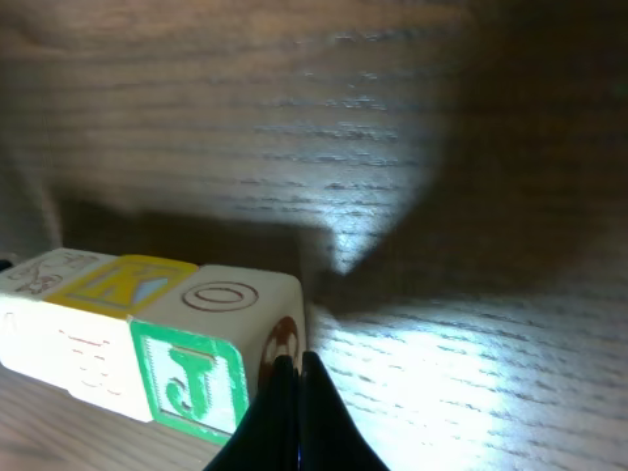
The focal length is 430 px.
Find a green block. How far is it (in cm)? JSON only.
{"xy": [190, 361], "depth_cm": 8.7}
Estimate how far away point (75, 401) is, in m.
0.18
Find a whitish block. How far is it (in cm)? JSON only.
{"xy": [212, 332], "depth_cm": 8.4}
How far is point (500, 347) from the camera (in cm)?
9.0
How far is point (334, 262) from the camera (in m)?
0.10
